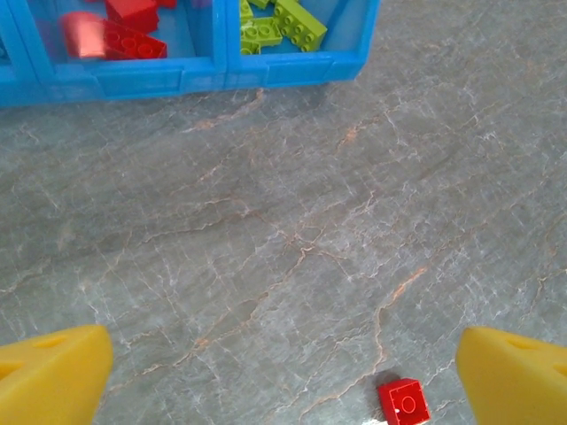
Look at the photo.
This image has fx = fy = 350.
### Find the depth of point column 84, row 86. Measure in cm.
29.1

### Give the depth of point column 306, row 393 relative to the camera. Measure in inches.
11.7

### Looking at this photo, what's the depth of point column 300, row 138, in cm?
38.2

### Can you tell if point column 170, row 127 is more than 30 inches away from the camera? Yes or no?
no

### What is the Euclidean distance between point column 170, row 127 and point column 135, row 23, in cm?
11.2

